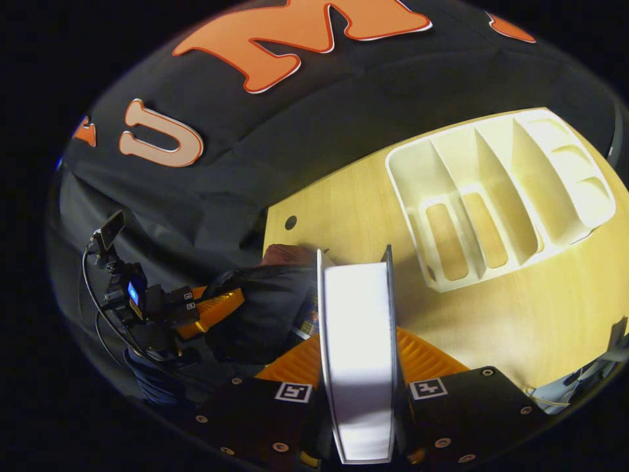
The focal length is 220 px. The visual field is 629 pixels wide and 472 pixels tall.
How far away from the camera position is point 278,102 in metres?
0.335

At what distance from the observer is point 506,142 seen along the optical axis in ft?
0.695

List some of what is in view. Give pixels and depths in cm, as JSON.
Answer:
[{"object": "table", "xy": [522, 308], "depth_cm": 20.8}, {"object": "cream bookshelf", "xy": [496, 190], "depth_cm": 29.3}, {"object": "bag", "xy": [285, 254], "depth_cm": 48.3}]

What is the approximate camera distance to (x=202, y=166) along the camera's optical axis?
52.7 cm

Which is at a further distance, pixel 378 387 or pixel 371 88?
pixel 371 88

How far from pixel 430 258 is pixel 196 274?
80.1 cm

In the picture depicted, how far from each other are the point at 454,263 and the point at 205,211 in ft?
2.660

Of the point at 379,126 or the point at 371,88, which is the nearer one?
the point at 371,88

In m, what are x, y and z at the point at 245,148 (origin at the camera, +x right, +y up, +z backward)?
(-0.182, 0.245, -0.470)

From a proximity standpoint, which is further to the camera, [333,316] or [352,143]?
[352,143]

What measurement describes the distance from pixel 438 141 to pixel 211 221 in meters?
0.785

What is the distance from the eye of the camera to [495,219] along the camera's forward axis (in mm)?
298

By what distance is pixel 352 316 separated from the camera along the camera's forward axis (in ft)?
0.344

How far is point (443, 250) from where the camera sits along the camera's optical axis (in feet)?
1.156

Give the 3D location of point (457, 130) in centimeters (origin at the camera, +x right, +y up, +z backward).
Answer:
(20.2, 18.5, -22.3)

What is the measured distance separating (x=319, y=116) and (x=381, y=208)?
28.5 centimetres

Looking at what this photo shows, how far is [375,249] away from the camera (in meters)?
0.462

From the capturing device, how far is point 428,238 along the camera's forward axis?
1.244ft
